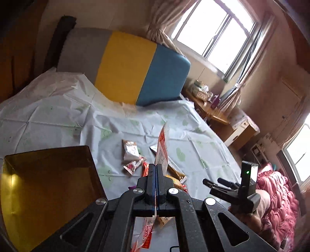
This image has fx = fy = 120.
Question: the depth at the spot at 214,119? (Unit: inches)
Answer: 42 inches

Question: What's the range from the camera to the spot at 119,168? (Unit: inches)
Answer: 13 inches

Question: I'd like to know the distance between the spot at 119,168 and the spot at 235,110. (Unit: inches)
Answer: 74 inches

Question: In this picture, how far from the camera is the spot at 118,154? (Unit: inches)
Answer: 14 inches

